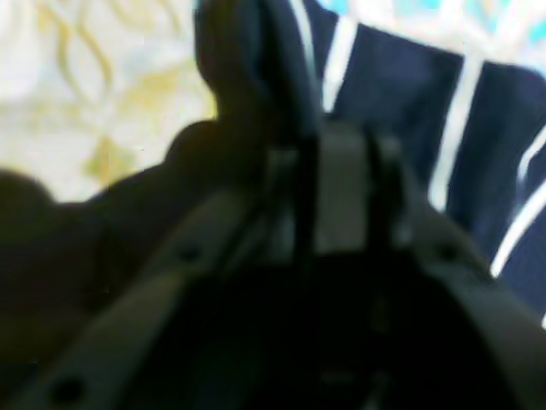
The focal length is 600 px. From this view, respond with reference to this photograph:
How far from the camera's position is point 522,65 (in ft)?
0.447

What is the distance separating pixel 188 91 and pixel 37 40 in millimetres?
25

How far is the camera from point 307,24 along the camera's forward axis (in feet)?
0.368

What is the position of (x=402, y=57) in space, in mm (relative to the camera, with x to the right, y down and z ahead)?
(27, -31, 123)

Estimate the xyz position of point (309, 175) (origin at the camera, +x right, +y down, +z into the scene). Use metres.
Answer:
(0.007, -0.005, 0.103)

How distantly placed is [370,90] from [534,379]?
0.237 feet

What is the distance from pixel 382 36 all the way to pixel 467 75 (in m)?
0.024

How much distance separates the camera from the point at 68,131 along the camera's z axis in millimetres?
102

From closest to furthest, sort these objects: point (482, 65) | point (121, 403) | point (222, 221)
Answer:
1. point (121, 403)
2. point (222, 221)
3. point (482, 65)

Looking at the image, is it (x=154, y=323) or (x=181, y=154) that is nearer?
(x=154, y=323)

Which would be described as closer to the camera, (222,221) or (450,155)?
(222,221)

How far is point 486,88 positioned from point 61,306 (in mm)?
99

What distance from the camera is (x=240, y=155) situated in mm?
107

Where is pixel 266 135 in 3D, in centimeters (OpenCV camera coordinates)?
(-0.1, -1.2, 10.8)

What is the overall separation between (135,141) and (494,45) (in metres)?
0.082

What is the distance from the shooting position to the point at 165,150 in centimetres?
10.7

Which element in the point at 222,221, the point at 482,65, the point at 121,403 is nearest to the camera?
the point at 121,403

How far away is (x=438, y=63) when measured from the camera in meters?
0.127

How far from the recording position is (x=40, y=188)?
0.333ft

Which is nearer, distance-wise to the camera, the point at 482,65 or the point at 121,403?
the point at 121,403

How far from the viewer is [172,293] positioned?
3.23 inches

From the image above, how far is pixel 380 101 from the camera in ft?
0.404

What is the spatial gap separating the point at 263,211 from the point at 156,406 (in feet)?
0.116
